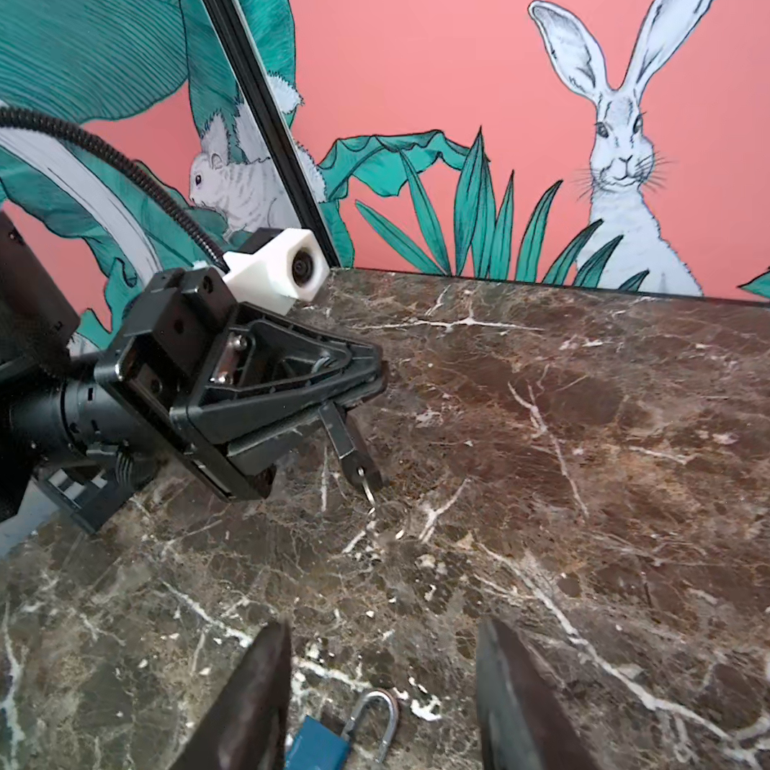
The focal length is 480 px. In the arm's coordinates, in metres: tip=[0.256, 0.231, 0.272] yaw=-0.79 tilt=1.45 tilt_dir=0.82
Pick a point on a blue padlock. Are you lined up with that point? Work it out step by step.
Blue padlock: at (319, 751)
Where the gripper would land if it went straight down: below the image
Error right in the image ≈ -0.122 m
Error up in the image ≈ 0.080 m
Image right, in the arm's axes = (cos(yaw), sin(yaw)) = (cos(-0.79), sin(-0.79)) = (0.704, -0.710)
Image up, in the arm's axes = (-sin(yaw), cos(yaw)) = (0.710, 0.704)
Move = error right × image right + error up × image up = -0.122 × (0.704, -0.710) + 0.080 × (0.710, 0.704) = (-0.029, 0.143) m
New position = tip + move = (0.256, 0.231) + (-0.029, 0.143) = (0.227, 0.374) m
Distance to move = √((-0.029)² + 0.143²) = 0.146 m
Lined up (within 0.02 m)? 0.146 ≥ 0.02, so no
